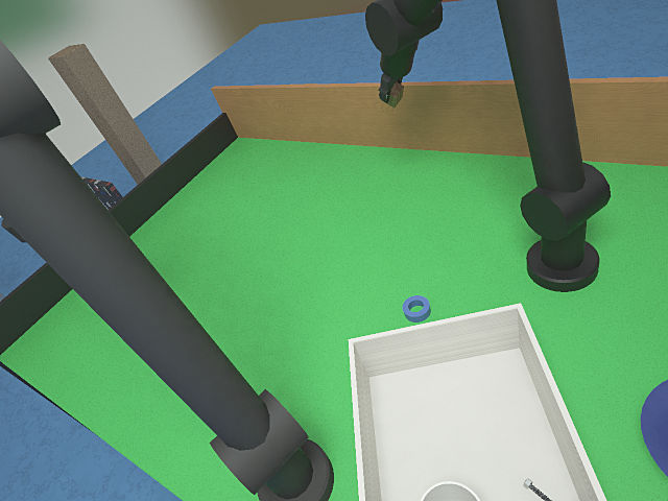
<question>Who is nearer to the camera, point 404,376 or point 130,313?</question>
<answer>point 130,313</answer>
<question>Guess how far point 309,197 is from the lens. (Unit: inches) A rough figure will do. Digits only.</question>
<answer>55</answer>
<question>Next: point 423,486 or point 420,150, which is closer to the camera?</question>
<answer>point 423,486</answer>
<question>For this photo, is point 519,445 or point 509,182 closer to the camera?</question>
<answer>point 519,445</answer>
